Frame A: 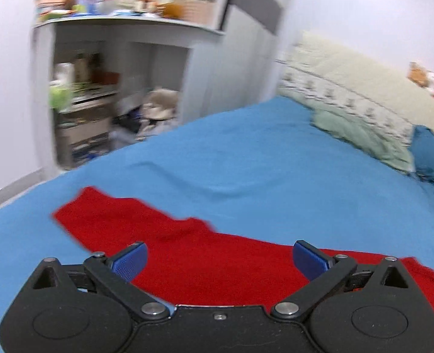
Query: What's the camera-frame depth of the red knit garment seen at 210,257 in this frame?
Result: The red knit garment seen at 210,257 sits 26.1 centimeters from the camera.
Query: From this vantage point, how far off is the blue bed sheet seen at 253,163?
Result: The blue bed sheet seen at 253,163 is at a depth of 49.8 centimeters.
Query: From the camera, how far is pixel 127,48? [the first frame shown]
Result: The estimated depth of pixel 127,48 from the camera is 85.5 centimeters.
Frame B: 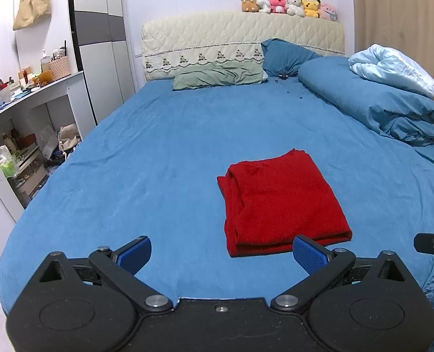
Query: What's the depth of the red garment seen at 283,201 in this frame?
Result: Along the camera's viewing axis, the red garment seen at 283,201 is 39.3 centimeters out.
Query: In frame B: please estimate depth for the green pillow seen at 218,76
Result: The camera depth at the green pillow seen at 218,76 is 132.9 centimeters.
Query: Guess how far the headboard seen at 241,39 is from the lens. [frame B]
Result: The distance between the lens and the headboard seen at 241,39 is 151.4 centimeters.
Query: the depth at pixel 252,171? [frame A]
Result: Pixel 252,171 appears at a camera distance of 46.8 centimeters.
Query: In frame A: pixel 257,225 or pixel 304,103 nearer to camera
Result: Weighing pixel 257,225 against pixel 304,103 for camera distance, the nearer is pixel 257,225.
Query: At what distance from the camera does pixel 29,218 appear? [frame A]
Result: From where the picture was taken, pixel 29,218 is about 23.1 centimeters away.
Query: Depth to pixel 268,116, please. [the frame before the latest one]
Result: From the lens, pixel 268,116 is about 86.9 centimeters away.
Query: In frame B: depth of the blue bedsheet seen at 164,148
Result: The blue bedsheet seen at 164,148 lies at roughly 67.3 centimeters from the camera.
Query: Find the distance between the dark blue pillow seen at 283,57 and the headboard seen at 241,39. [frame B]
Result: The headboard seen at 241,39 lies at a distance from the dark blue pillow seen at 283,57 of about 36.9 centimeters.
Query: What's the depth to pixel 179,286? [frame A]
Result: Measured from the camera, pixel 179,286 is 21.7 centimeters away.
